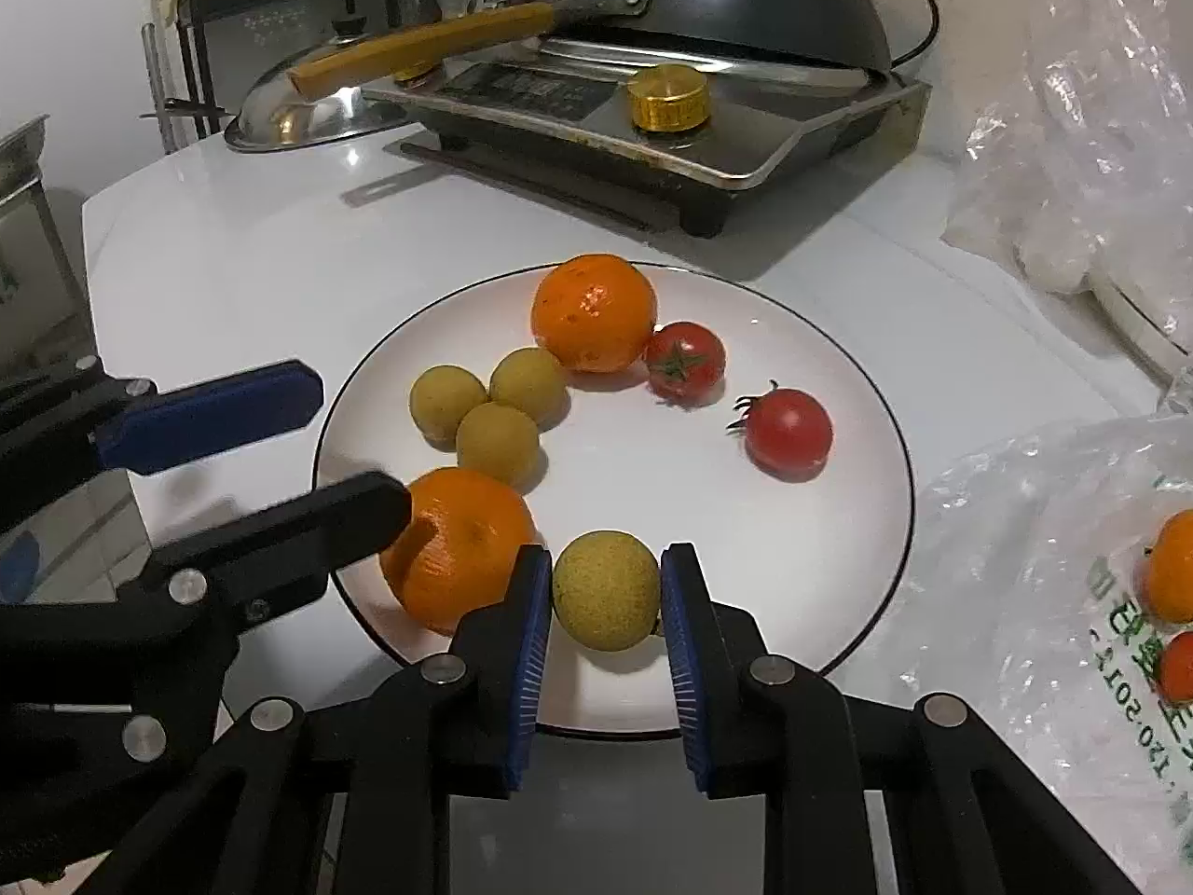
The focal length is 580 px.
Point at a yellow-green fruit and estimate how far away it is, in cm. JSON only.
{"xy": [607, 590], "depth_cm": 11.1}
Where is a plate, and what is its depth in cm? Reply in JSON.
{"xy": [854, 546], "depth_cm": 14.9}
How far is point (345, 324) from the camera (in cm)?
24.6
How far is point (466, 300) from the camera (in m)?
0.207
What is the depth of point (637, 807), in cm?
11.5
